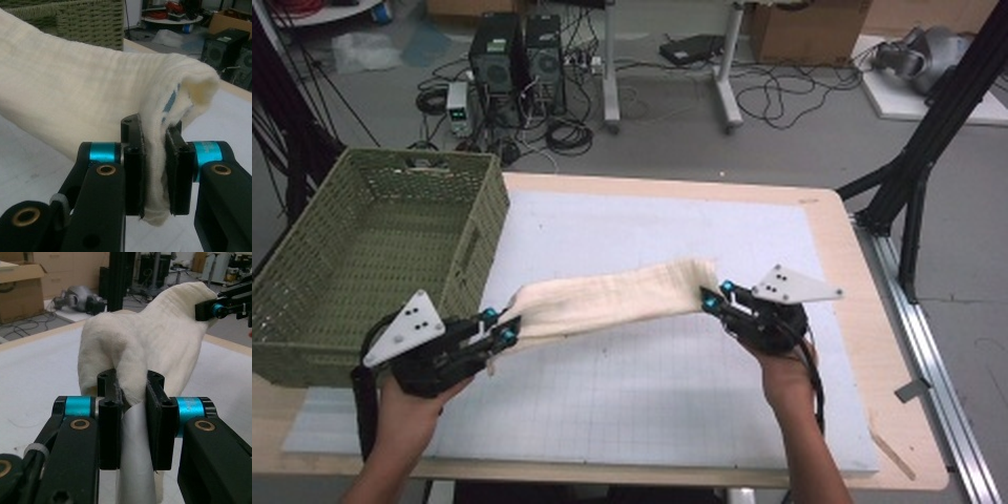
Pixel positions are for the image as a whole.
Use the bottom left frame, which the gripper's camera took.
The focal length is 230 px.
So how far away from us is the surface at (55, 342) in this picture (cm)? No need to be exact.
49cm or so.
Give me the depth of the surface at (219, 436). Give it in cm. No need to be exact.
The camera is 7cm from the surface at (219, 436).
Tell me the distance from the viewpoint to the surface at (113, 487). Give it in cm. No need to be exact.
It's about 23cm away.
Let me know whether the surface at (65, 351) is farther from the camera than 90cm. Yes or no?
No.
